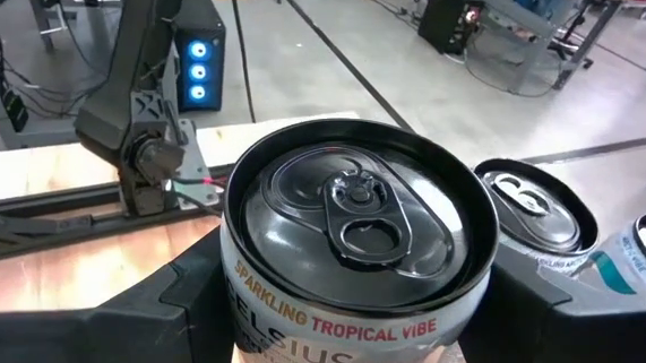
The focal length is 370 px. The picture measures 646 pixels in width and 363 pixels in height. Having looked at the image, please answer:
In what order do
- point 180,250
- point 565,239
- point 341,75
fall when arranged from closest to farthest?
point 565,239, point 180,250, point 341,75

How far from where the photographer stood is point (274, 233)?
2.85 inches

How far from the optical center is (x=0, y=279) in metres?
0.376

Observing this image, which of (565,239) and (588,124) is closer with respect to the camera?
(565,239)

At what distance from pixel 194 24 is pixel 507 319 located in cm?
180.6

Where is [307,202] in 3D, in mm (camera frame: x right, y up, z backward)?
(-3, -4, -78)

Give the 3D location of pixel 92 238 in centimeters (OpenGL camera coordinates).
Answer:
(-27.2, -6.7, -42.6)

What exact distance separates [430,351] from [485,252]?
0.071 feet

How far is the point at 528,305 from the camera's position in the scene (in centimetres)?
6.7

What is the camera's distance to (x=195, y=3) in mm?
1786

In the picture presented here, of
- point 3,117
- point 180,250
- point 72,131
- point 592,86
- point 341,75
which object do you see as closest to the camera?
point 180,250

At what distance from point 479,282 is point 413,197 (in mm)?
23

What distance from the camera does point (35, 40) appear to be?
2024 millimetres

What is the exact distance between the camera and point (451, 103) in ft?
8.298

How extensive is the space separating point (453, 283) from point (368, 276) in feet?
0.052

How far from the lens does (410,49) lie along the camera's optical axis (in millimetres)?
3078

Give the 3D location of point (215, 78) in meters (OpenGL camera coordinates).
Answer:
(-0.531, 0.509, -1.793)

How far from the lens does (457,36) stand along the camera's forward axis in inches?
120.03

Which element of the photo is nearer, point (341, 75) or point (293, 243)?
point (293, 243)

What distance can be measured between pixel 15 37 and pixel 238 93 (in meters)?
1.282

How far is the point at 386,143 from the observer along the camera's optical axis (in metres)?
0.094

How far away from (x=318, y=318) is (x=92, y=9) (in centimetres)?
262.0

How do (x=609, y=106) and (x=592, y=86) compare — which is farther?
(x=592, y=86)
